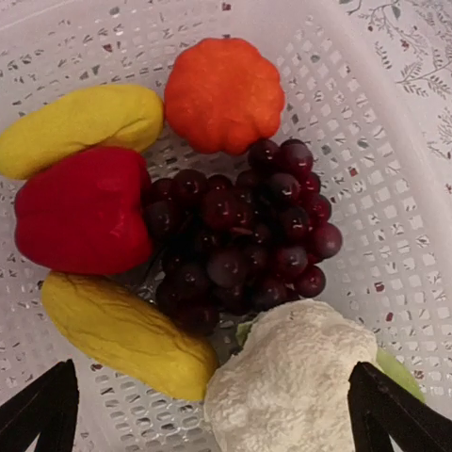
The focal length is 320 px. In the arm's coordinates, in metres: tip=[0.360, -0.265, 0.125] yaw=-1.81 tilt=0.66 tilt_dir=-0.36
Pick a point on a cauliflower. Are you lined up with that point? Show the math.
Cauliflower: at (277, 399)
Going straight down, the gripper lands at: (200, 344)
Gap right in the picture ≈ 0.032 m
Gap up in the picture ≈ -0.022 m
Picture right, in the arm's axes = (cos(yaw), sin(yaw)) = (cos(-1.81), sin(-1.81)) = (-0.237, -0.972)
Picture up, in the arm's axes = (-sin(yaw), cos(yaw)) = (0.972, -0.237)
Move = gap right · picture right + gap up · picture up = 0.032 · (-0.237, -0.972) + (-0.022) · (0.972, -0.237) = (-0.029, -0.026) m
New position = tip + move = (0.360, -0.265) + (-0.029, -0.026) = (0.331, -0.291) m
Distance to move = √((-0.029)² + (-0.026)²) = 0.039 m
Lined up (within 0.02 m)? 0.039 ≥ 0.02, so no
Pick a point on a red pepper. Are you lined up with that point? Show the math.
Red pepper: at (78, 209)
Going straight down, the gripper lands at: (200, 344)
Gap right in the picture ≈ -0.064 m
Gap up in the picture ≈ 0.069 m
Picture right, in the arm's axes = (cos(yaw), sin(yaw)) = (cos(-1.81), sin(-1.81)) = (-0.237, -0.972)
Picture up, in the arm's axes = (-sin(yaw), cos(yaw)) = (0.972, -0.237)
Move = gap right · picture right + gap up · picture up = -0.064 · (-0.237, -0.972) + 0.069 · (0.972, -0.237) = (0.082, 0.046) m
New position = tip + move = (0.360, -0.265) + (0.082, 0.046) = (0.442, -0.219) m
Distance to move = √(0.082² + 0.046²) = 0.094 m
Lined up (within 0.02 m)? 0.094 ≥ 0.02, so no
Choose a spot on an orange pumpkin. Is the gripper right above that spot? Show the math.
Orange pumpkin: at (225, 96)
Going straight down, the gripper lands at: (200, 344)
Gap right in the picture ≈ 0.012 m
Gap up in the picture ≈ 0.140 m
Picture right, in the arm's axes = (cos(yaw), sin(yaw)) = (cos(-1.81), sin(-1.81)) = (-0.237, -0.972)
Picture up, in the arm's axes = (-sin(yaw), cos(yaw)) = (0.972, -0.237)
Move = gap right · picture right + gap up · picture up = 0.012 · (-0.237, -0.972) + 0.140 · (0.972, -0.237) = (0.133, -0.045) m
New position = tip + move = (0.360, -0.265) + (0.133, -0.045) = (0.493, -0.310) m
Distance to move = √(0.133² + (-0.045)²) = 0.140 m
Lined up (within 0.02 m)? 0.140 ≥ 0.02, so no
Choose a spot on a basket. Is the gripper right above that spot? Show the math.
Basket: at (398, 277)
Going straight down, the gripper lands at: (200, 344)
Gap right in the picture ≈ 0.112 m
Gap up in the picture ≈ 0.034 m
Picture right, in the arm's axes = (cos(yaw), sin(yaw)) = (cos(-1.81), sin(-1.81)) = (-0.237, -0.972)
Picture up, in the arm's axes = (-sin(yaw), cos(yaw)) = (0.972, -0.237)
Move = gap right · picture right + gap up · picture up = 0.112 · (-0.237, -0.972) + 0.034 · (0.972, -0.237) = (0.007, -0.117) m
New position = tip + move = (0.360, -0.265) + (0.007, -0.117) = (0.367, -0.382) m
Distance to move = √(0.007² + (-0.117)²) = 0.117 m
Lined up (within 0.02 m)? 0.117 ≥ 0.02, so no
